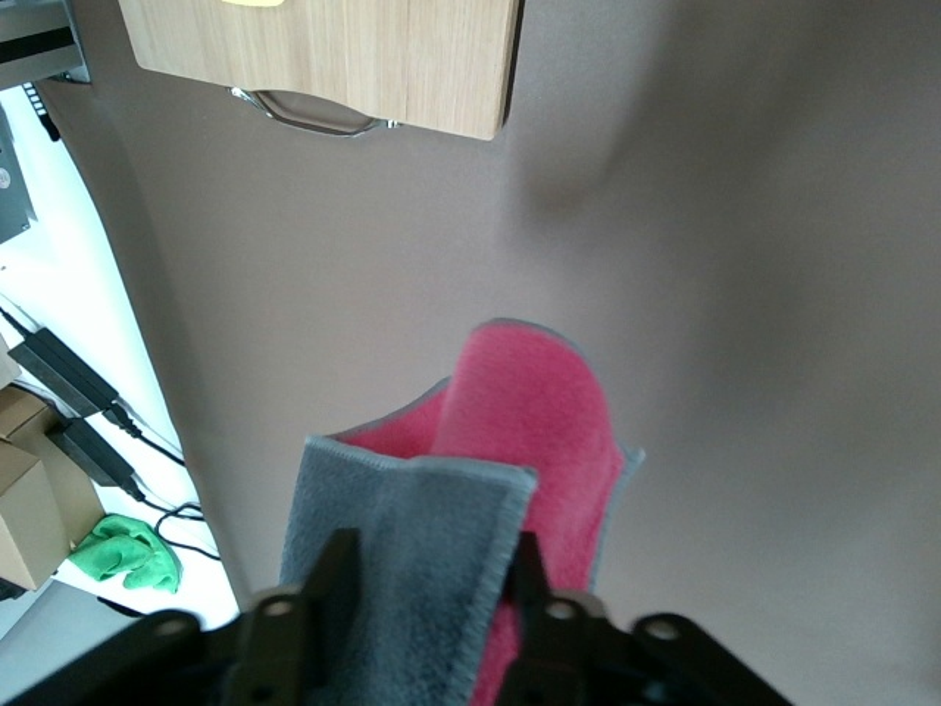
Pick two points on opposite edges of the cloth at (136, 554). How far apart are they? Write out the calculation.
Actual size ≈ 15.2 cm
Edge pixels: (83, 541), (179, 566)
Size in pixels = √((179 − 83)² + (566 − 541)²) = 99 px
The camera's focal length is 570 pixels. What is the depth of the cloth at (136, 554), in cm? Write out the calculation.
Depth = focal length × actual size / size in pixels = 570 × 15.2 / 99 = 87.5 cm
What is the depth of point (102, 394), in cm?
65.5
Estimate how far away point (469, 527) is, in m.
0.138
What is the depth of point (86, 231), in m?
0.498
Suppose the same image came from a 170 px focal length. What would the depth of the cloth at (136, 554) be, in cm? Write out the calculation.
Depth = focal length × actual size / size in pixels = 170 × 15.2 / 99 = 26.1 cm
